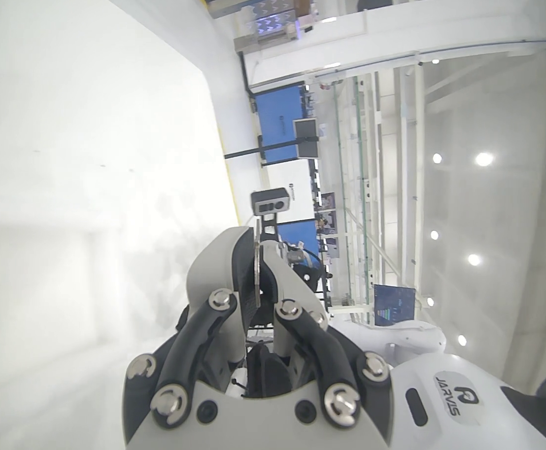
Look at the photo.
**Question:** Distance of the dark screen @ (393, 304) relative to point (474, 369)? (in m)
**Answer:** Close to 3.59m.

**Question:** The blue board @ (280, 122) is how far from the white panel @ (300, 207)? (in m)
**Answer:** Roughly 1.49m in a straight line.

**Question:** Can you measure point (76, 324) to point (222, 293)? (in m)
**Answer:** About 0.22m.

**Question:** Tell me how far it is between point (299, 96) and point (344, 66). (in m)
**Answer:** About 0.74m.

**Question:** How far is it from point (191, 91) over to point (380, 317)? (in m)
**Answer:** It's about 3.90m.

